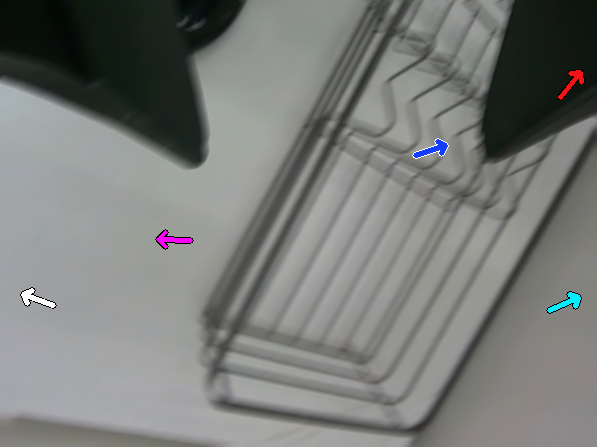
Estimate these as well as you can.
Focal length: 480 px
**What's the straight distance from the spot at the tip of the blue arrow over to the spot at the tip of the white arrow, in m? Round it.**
0.40 m.

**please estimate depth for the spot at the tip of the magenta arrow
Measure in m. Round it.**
0.39 m.

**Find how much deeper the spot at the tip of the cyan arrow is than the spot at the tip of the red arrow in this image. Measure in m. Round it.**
0.51 m.

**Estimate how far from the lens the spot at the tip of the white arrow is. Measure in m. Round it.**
0.37 m.

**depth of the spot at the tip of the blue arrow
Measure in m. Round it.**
0.49 m.

